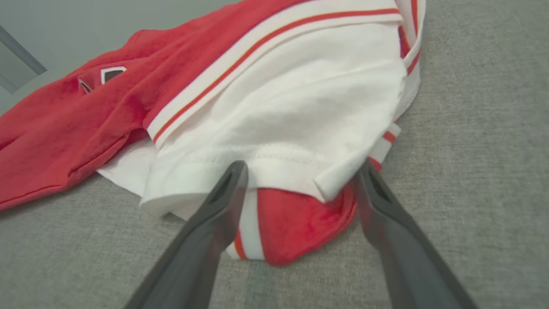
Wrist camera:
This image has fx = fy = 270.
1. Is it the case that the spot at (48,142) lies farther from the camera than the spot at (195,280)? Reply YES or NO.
YES
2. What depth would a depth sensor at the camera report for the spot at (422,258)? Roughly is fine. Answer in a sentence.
The depth at the spot at (422,258) is 0.06 metres.
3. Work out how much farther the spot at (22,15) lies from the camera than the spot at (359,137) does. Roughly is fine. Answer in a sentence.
With the spot at (359,137) set to zero depth, the spot at (22,15) sits at 0.69 metres.
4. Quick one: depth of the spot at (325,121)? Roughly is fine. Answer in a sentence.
From the viewpoint of this photo, the spot at (325,121) is 0.11 metres away.
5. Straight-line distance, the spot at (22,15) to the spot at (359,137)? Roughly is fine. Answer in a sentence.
The spot at (359,137) lies at a distance from the spot at (22,15) of about 1.12 metres.
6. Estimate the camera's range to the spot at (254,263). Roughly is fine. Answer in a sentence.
From the lens, the spot at (254,263) is about 0.11 metres away.
